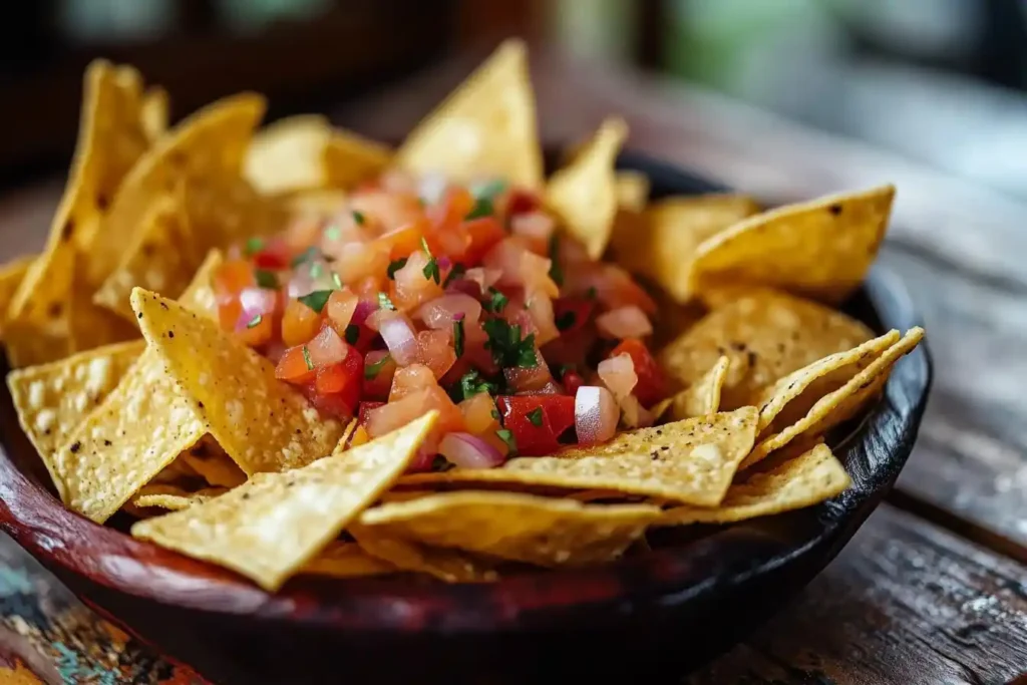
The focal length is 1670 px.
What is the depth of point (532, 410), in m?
0.312
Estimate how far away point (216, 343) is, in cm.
31.6
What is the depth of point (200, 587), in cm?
27.0
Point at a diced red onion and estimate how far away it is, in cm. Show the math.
Location: (469, 451)
Opposite edges: (439, 442), (502, 460)
Apparent size = √((502 − 439)² + (460 − 442)²) = 66 px
True size ≈ 1.2 cm
Distance = focal length × true size / apparent size = 1670 × 1.2 / 66 = 30.4 cm
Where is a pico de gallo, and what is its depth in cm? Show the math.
Location: (449, 319)
Opposite edges: (221, 270), (658, 369)
Apparent size = √((658 − 221)² + (369 − 270)²) = 448 px
True size ≈ 8.9 cm
Distance = focal length × true size / apparent size = 1670 × 8.9 / 448 = 33.2 cm
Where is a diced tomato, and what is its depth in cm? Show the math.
Location: (537, 421)
Opposite edges: (503, 418), (573, 423)
Apparent size = √((573 − 503)² + (423 − 418)²) = 70 px
True size ≈ 1.3 cm
Distance = focal length × true size / apparent size = 1670 × 1.3 / 70 = 31.0 cm
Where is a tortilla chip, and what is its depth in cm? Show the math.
Location: (635, 462)
Opposite edges: (403, 483), (752, 446)
Apparent size = √((752 − 403)² + (483 − 446)²) = 351 px
True size ≈ 6.1 cm
Distance = focal length × true size / apparent size = 1670 × 6.1 / 351 = 29.0 cm
